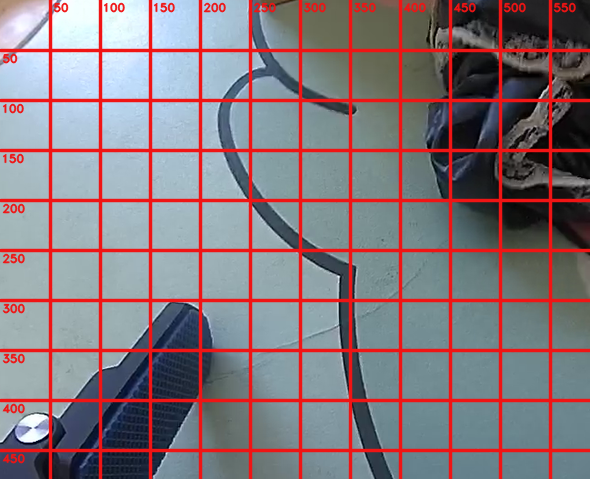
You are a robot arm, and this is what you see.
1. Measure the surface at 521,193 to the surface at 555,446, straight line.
2.1 inches.
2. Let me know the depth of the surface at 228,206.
5.5 inches.
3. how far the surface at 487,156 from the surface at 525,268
1.2 inches.
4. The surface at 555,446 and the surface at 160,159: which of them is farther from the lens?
The surface at 160,159.
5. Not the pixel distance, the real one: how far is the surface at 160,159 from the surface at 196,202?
0.7 inches.
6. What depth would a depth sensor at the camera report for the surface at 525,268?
4.5 inches.
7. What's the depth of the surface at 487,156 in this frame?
4.0 inches.
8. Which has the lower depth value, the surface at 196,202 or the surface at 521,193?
The surface at 521,193.
